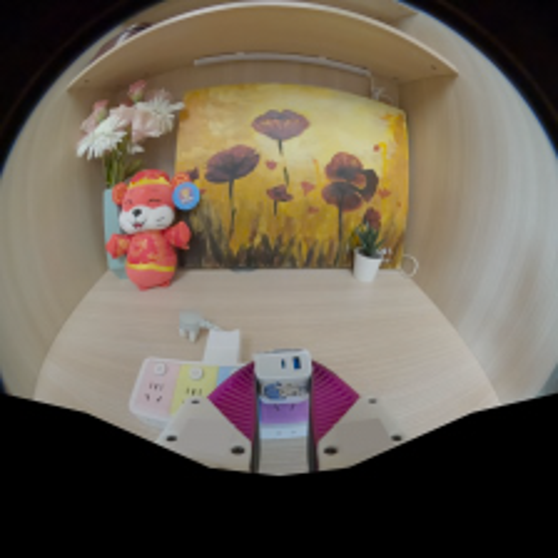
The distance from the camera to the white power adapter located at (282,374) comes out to 12 centimeters.
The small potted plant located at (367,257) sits 42 centimeters from the camera.
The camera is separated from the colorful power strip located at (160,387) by 17 centimeters.
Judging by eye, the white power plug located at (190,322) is 26 centimeters from the camera.
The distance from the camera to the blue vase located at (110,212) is 32 centimeters.
